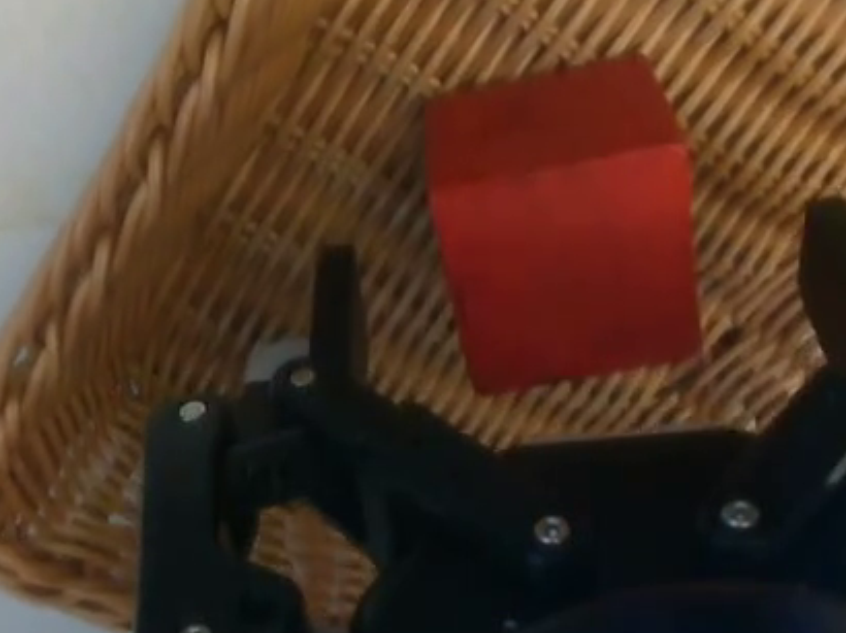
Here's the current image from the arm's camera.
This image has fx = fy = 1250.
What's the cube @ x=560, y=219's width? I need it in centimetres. around 4.8 centimeters
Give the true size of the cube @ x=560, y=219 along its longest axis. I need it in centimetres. around 6.7 centimeters
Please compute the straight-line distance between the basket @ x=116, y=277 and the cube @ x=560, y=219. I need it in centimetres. around 9.0 centimeters
